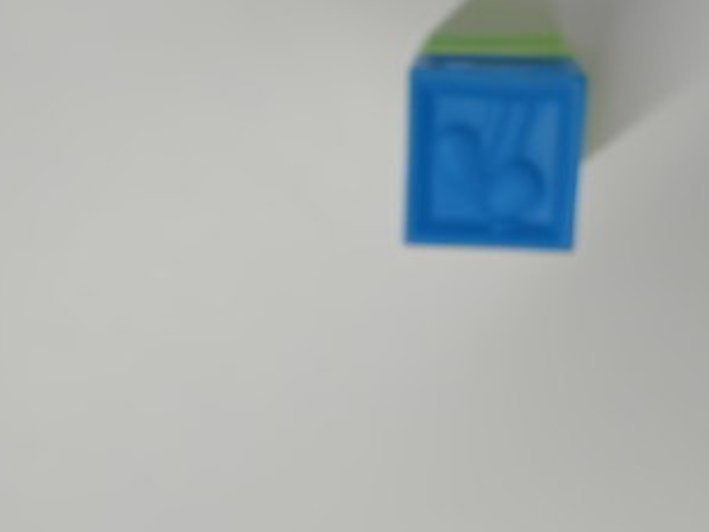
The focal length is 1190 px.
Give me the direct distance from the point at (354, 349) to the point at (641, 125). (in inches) 5.8
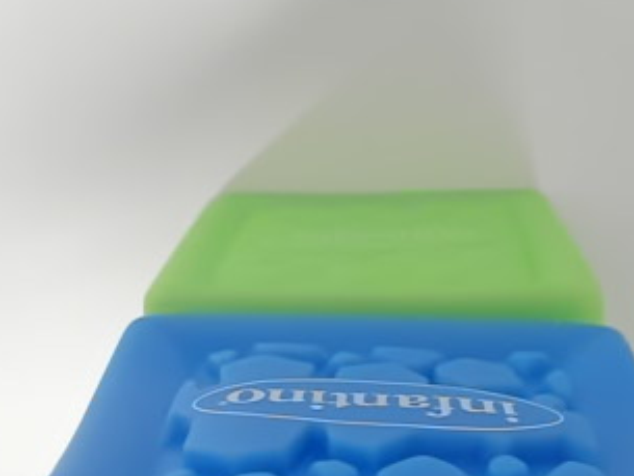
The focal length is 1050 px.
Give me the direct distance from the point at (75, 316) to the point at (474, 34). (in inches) 3.2
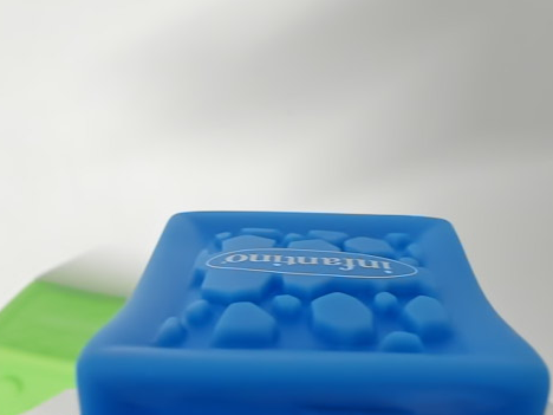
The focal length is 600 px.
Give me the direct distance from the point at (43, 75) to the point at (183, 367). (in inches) 7.8
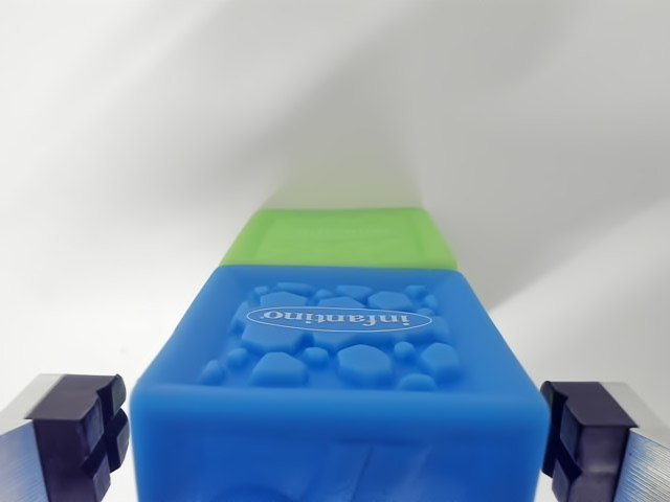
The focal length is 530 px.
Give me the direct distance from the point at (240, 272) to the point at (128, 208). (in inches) 2.9
